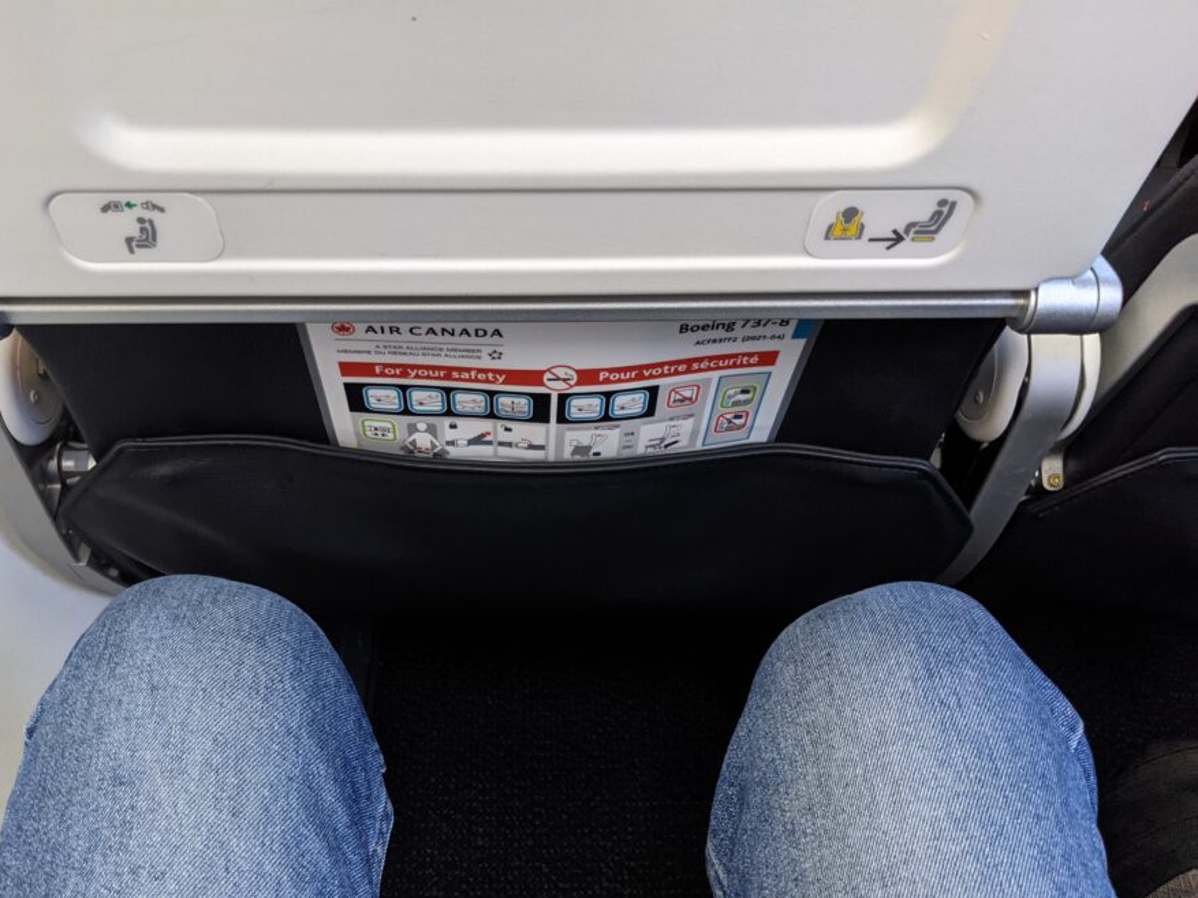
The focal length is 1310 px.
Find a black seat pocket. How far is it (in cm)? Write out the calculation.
Pixel: (522, 527)
Edge pixels: (62, 513), (963, 534)
Size in the image = sqrt((963 - 62)^2 + (534 - 513)^2) = 901 px
True size: about 41.5 cm
Distance = focal length * true size / size in the image = 1310 * 41.5 / 901 = 60.3 cm
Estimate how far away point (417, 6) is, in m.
0.38
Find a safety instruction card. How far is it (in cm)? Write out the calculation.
Pixel: (553, 386)
Edge pixels: (323, 390), (792, 382)
Size in the image = sqrt((792 - 323)^2 + (390 - 382)^2) = 469 px
True size: about 18.8 cm
Distance = focal length * true size / size in the image = 1310 * 18.8 / 469 = 52.5 cm
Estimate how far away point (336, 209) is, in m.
0.43
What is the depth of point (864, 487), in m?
0.57
